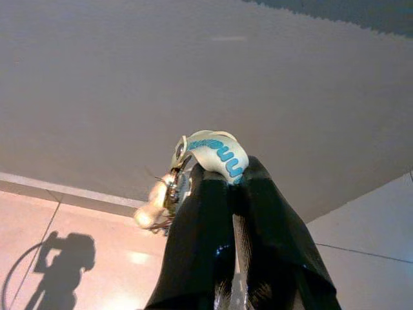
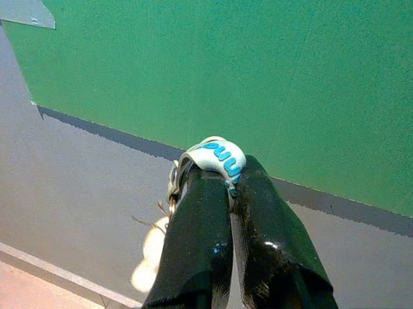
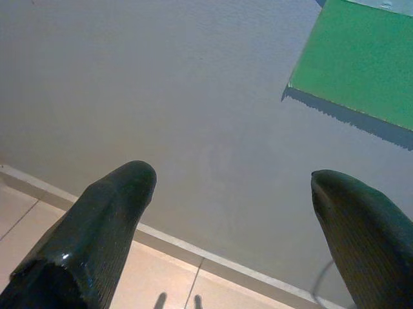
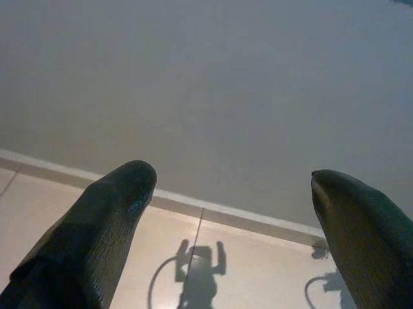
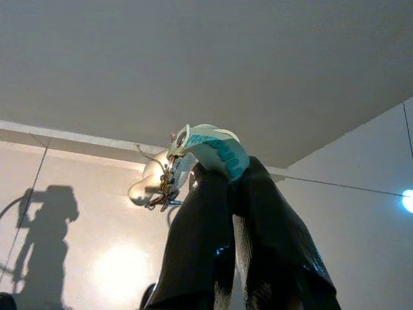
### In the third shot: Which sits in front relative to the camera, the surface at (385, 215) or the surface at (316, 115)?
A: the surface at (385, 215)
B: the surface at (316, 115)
A

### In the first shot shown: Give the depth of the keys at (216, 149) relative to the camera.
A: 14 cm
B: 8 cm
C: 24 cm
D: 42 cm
B

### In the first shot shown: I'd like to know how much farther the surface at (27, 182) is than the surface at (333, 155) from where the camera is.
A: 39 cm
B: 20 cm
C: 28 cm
C

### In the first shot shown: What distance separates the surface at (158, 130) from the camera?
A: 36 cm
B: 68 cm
A

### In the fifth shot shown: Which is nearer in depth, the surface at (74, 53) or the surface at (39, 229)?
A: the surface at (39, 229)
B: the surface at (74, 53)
B

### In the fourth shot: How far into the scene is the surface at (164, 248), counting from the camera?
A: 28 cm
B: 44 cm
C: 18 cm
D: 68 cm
D

